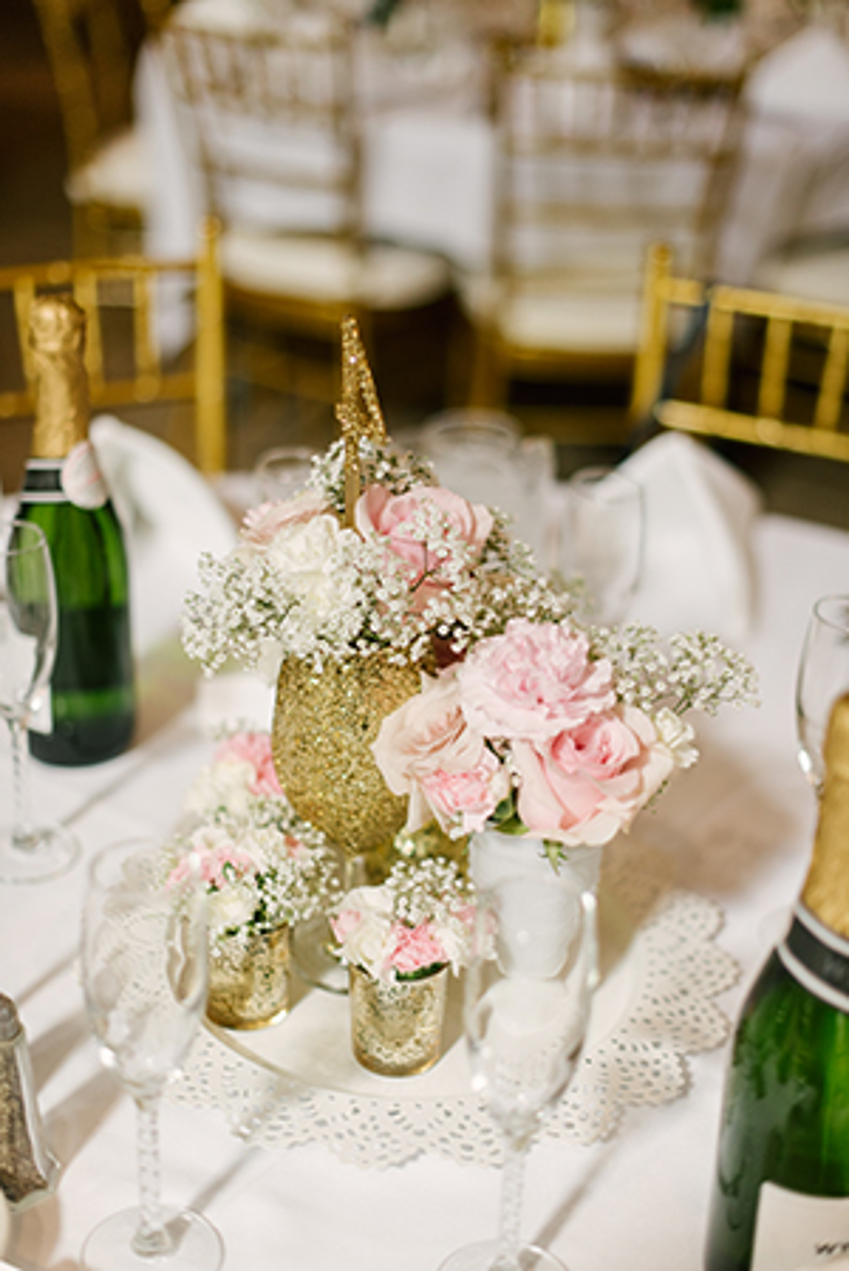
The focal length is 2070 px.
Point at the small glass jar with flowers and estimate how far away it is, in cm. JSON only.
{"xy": [253, 878], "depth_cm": 107.4}
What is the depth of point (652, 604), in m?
1.592
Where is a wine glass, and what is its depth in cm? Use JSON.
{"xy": [148, 1034], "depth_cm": 94.2}
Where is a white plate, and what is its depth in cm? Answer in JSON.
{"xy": [440, 1099], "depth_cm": 107.6}
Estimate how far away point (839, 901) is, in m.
0.893
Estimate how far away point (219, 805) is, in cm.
115.1
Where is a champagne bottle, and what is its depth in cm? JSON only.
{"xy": [77, 556], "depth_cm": 136.0}
